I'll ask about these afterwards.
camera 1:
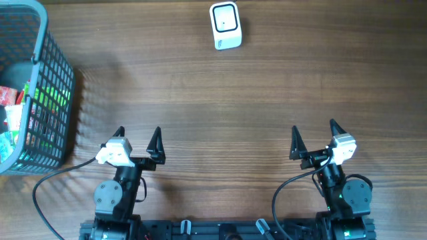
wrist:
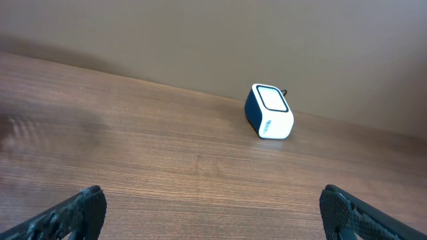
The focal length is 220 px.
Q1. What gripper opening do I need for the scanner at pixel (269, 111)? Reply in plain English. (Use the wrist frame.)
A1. The span of the scanner at pixel (269, 111) from edge to edge is 0.112m.

